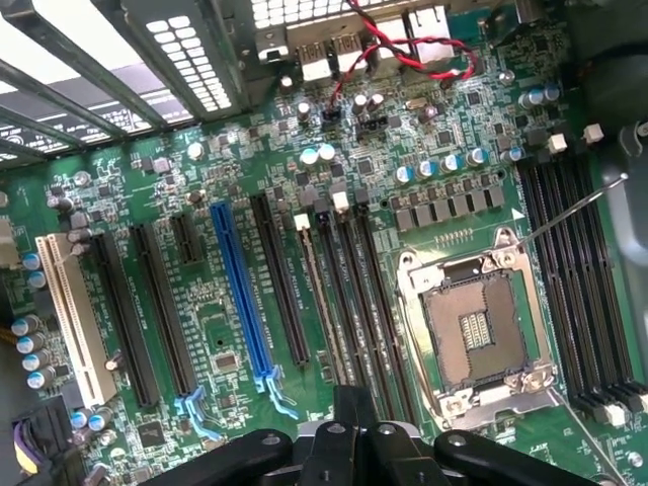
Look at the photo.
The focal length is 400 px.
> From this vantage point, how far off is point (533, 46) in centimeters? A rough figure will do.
22 centimetres
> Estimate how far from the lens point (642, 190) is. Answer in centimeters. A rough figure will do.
20 centimetres
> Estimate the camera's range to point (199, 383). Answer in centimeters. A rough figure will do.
21 centimetres
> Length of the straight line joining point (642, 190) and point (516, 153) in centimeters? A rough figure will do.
7 centimetres
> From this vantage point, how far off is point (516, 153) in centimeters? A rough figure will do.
21 centimetres
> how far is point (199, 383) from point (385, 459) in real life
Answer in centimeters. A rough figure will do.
15 centimetres
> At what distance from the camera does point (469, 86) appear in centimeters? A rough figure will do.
21 centimetres
